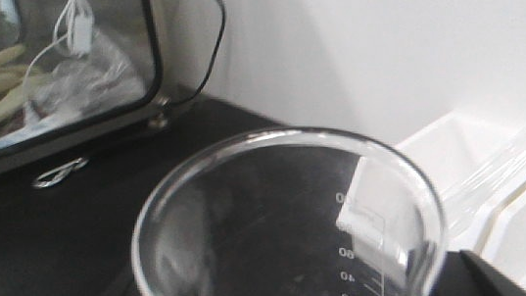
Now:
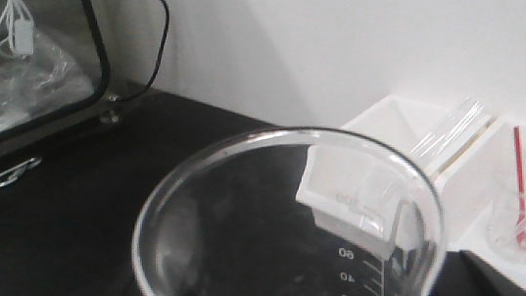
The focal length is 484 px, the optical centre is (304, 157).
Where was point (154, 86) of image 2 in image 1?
[204, 92]
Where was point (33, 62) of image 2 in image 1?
[90, 61]
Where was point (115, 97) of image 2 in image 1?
[165, 101]
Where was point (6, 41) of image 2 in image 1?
[65, 38]
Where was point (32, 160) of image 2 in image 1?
[79, 161]
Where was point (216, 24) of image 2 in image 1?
[272, 31]
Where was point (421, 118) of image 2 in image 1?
[483, 142]
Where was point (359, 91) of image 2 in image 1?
[416, 109]
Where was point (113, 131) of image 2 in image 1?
[160, 136]
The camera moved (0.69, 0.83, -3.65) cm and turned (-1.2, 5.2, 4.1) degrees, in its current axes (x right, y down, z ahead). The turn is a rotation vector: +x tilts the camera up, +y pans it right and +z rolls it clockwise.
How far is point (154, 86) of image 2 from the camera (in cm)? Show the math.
Same point in image 1: (204, 92)
Lens distortion: small
Without the rotation = (204, 92) rotated by (1.2, -5.2, -4.1) degrees = (152, 89)
Disparity in y = 89 - 86 = 3 px, too small to triangulate
Depth ≈ 115.7 cm
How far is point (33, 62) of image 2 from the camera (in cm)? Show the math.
Same point in image 1: (90, 61)
Lens distortion: small
Without the rotation = (90, 61) rotated by (1.2, -5.2, -4.1) degrees = (27, 64)
Disparity in x = 27 - 33 = -6 px, too small to triangulate
Depth ≈ 86.4 cm
